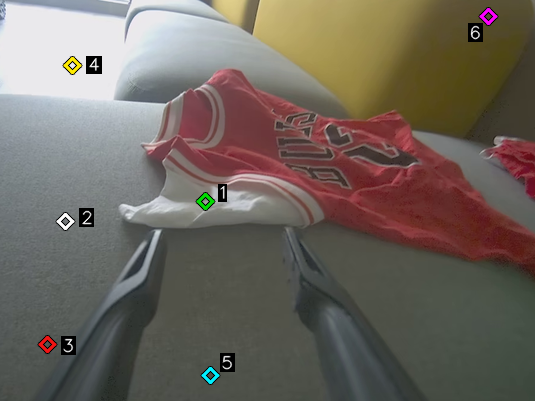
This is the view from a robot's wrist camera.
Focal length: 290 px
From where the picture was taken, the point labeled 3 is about 0.14 m away.
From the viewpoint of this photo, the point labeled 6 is 0.64 m away.
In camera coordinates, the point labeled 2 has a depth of 0.19 m.
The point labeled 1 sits 0.23 m from the camera.
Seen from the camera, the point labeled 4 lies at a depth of 1.36 m.
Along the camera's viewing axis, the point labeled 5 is 0.16 m out.
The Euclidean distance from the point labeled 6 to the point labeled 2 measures 0.85 m.
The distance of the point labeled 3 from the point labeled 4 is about 1.71 m.
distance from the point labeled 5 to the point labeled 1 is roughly 0.12 m
